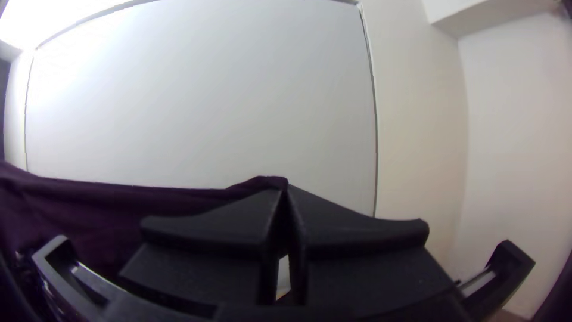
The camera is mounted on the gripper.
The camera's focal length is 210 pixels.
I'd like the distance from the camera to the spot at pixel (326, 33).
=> 0.762 metres
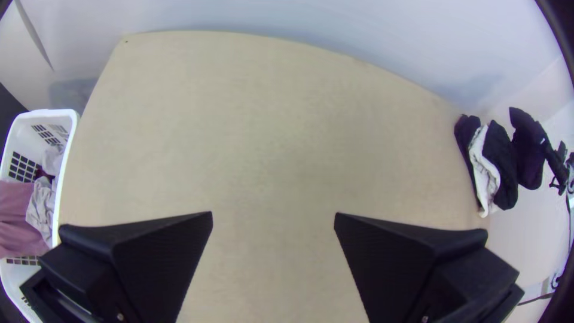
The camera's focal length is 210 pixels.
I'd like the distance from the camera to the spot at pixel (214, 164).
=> 0.295 metres
